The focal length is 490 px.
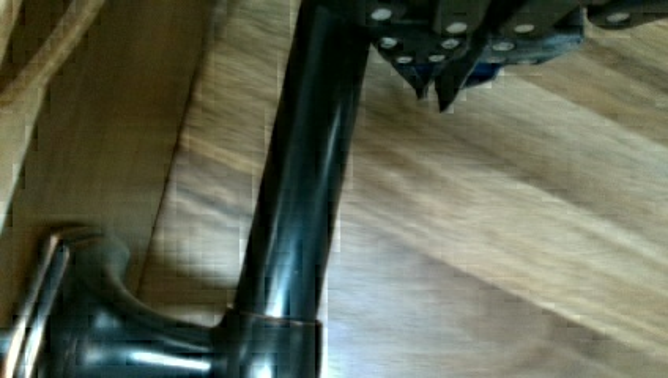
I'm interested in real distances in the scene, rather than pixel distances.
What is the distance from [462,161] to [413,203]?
0.028m

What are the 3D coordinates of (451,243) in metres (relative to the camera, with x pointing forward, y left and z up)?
(0.199, -0.045, -0.024)

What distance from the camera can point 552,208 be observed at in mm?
205

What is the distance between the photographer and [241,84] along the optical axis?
0.200 metres

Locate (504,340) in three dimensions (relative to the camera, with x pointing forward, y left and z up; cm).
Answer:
(19.6, -6.6, -6.3)

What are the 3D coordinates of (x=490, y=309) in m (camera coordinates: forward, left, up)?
(0.197, -0.060, -0.051)

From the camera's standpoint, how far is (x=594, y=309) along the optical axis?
7.91 inches

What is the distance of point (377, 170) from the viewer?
20.1 cm

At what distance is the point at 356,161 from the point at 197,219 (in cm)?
6.8

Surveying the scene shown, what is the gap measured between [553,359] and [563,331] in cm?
1.2

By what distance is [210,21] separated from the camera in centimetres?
20.0

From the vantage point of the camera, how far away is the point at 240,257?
190mm

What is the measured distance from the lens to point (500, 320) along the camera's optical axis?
0.197m

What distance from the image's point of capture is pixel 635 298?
203 mm

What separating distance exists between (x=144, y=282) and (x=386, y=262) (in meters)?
0.094

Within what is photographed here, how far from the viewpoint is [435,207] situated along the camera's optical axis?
20.1 centimetres

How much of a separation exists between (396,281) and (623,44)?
0.148 metres

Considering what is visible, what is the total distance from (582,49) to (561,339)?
126 mm
